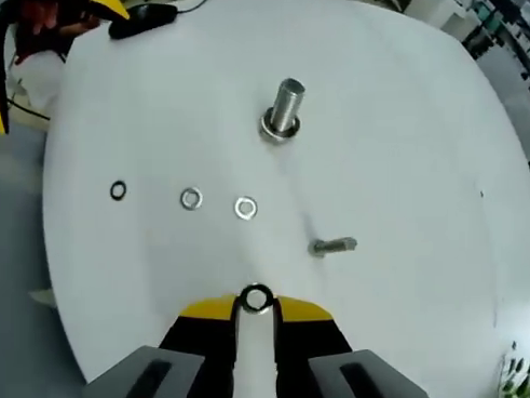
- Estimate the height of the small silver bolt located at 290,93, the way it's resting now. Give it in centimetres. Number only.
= 6.8
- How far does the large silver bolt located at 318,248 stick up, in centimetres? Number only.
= 6.3
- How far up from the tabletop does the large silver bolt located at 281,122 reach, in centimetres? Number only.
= 6.8
